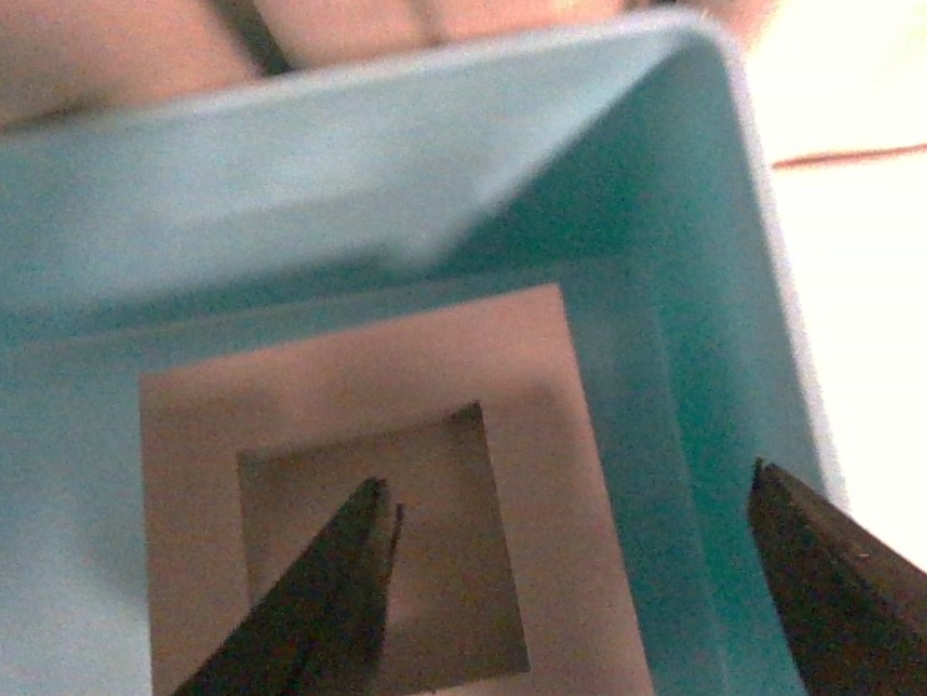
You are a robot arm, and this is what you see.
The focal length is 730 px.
Q1. gripper to the box seen at (88,255): go left or go right?
[A] right [B] left
A1. [B] left

Q2. What's the depth of the box seen at (88,255) in this frame?
[A] 5 centimetres [B] 10 centimetres [C] 19 centimetres
A2. [C] 19 centimetres

